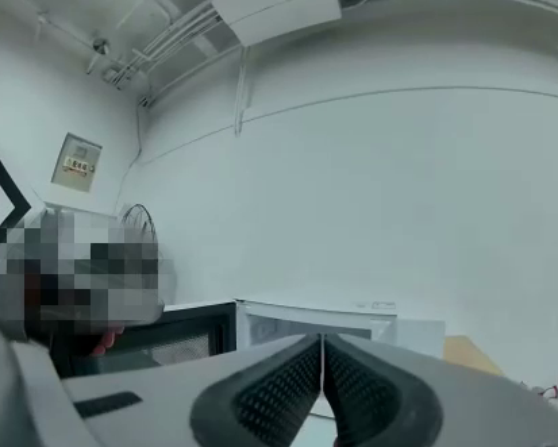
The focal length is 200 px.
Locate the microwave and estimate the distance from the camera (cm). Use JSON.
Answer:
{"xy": [328, 318], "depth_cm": 34.1}

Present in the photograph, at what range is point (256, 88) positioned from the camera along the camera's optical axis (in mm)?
1538

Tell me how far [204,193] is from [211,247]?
416 mm

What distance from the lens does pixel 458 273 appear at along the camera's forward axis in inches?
25.82

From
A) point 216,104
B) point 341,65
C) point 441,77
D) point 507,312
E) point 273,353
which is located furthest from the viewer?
point 216,104

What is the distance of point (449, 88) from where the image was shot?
0.80m

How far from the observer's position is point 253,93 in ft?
5.04

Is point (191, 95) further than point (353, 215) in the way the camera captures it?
Yes

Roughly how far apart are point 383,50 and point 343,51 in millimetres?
288

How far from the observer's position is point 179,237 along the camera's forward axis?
162.1 cm

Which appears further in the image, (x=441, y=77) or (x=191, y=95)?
(x=191, y=95)

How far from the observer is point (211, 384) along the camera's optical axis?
64 mm

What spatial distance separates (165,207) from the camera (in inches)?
70.70

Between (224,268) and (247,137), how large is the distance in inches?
35.75

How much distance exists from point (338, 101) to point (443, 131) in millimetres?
653

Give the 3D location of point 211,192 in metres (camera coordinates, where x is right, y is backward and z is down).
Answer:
(-0.495, -1.503, -0.224)

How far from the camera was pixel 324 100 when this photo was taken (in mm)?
1181

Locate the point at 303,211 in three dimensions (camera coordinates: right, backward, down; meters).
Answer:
(0.129, -1.102, -0.066)
